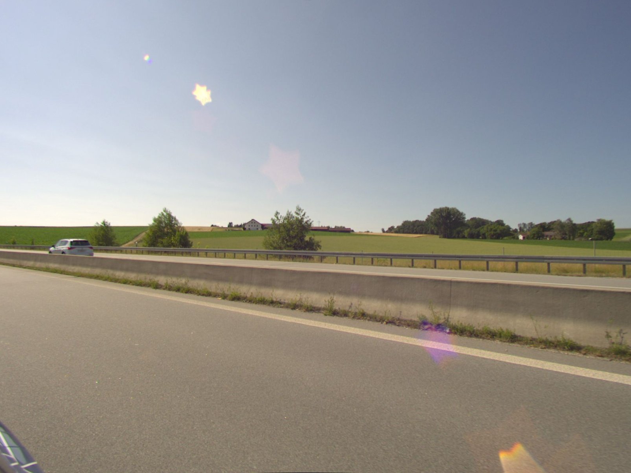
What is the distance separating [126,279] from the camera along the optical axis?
13541 mm

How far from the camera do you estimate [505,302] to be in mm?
5909

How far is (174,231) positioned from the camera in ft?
153

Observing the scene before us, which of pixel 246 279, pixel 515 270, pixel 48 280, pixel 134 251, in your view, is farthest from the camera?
pixel 134 251

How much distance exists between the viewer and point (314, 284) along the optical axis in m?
8.26

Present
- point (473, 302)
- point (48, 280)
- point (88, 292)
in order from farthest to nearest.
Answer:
point (48, 280) → point (88, 292) → point (473, 302)

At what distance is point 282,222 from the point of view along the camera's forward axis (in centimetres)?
3618

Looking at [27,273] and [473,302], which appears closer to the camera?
[473,302]

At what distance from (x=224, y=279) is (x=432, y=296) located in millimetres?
5636

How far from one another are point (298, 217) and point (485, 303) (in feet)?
94.1

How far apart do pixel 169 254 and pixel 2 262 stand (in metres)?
18.1

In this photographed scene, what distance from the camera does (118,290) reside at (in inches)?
457

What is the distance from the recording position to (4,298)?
10046 mm

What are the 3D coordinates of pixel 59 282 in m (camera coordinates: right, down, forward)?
(-9.34, 1.63, 14.19)

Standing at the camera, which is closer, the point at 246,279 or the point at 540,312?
the point at 540,312

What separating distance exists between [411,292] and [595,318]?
2621 millimetres

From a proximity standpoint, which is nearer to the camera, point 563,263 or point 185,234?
point 563,263

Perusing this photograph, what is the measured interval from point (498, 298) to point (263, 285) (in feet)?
17.0

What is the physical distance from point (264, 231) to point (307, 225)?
15.7 feet

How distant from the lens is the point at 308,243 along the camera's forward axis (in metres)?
33.0

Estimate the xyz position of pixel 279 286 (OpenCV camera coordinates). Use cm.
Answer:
(-83, 111, 895)

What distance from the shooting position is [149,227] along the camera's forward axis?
160 ft

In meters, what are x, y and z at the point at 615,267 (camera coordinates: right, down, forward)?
(13.72, 1.37, 18.26)
